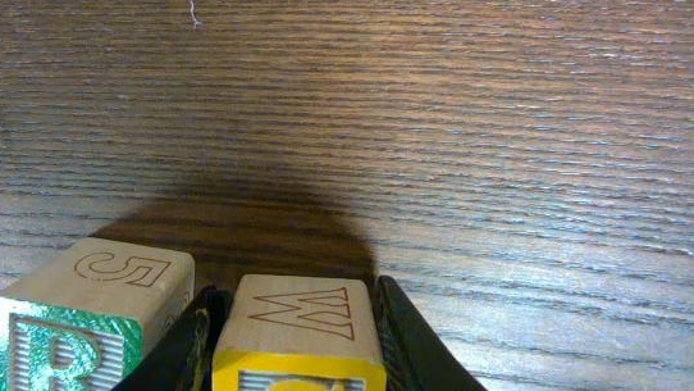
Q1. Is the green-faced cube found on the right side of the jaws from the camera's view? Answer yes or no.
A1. no

